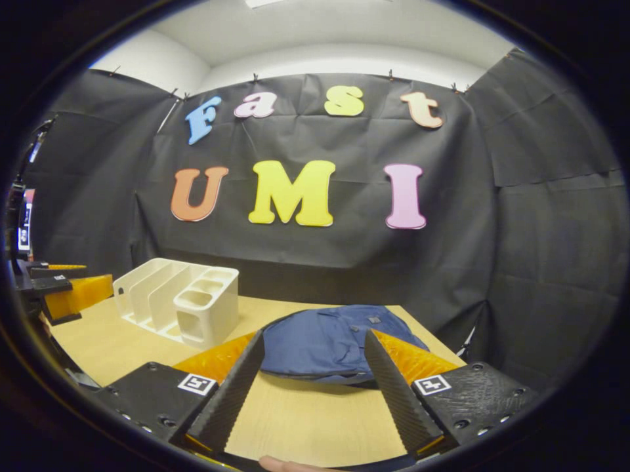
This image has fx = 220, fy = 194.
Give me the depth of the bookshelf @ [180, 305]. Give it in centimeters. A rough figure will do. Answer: 37
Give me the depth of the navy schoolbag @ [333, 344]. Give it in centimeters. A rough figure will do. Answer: 33
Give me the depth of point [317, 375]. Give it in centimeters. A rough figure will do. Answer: 27
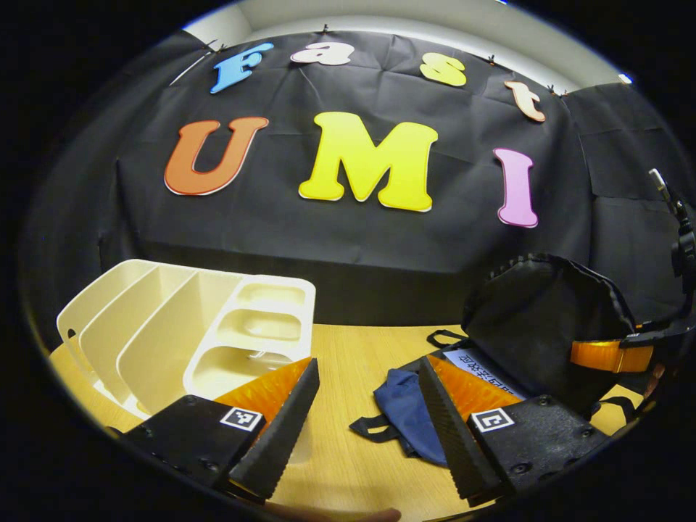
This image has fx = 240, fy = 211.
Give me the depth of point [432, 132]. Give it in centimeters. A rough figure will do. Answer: 53
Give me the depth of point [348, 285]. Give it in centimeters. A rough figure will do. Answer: 56
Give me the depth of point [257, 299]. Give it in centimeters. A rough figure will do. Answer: 25
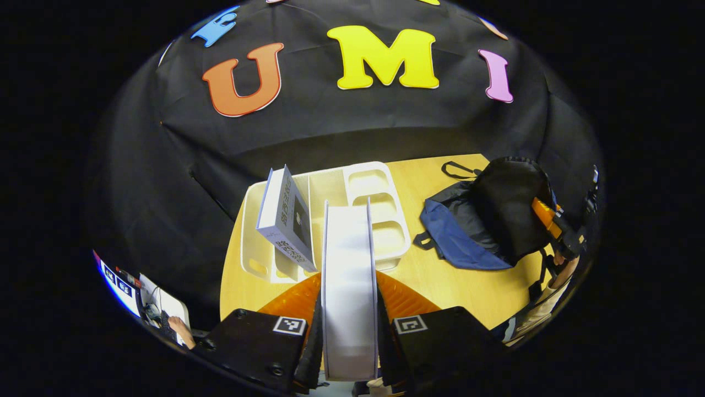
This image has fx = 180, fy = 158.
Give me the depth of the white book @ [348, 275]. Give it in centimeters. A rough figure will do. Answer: 12
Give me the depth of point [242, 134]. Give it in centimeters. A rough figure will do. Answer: 51
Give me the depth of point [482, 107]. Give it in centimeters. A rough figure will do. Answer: 45
